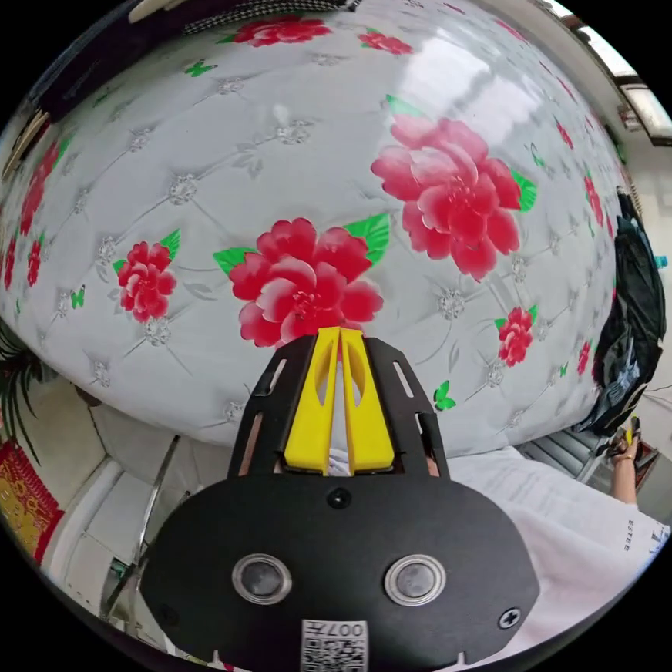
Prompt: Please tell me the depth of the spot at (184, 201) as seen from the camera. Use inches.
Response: I'd estimate 6.1 in.

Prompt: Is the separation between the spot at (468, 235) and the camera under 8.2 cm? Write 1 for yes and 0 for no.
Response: 0

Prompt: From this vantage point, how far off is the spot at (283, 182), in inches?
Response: It's about 6.3 in away.

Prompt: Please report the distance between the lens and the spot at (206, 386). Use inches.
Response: 7.3 in from the camera.

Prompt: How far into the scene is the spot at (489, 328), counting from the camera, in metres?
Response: About 0.209 m from the camera.

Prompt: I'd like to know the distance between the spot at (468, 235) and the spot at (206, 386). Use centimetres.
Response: Best guess: 30.3 cm.

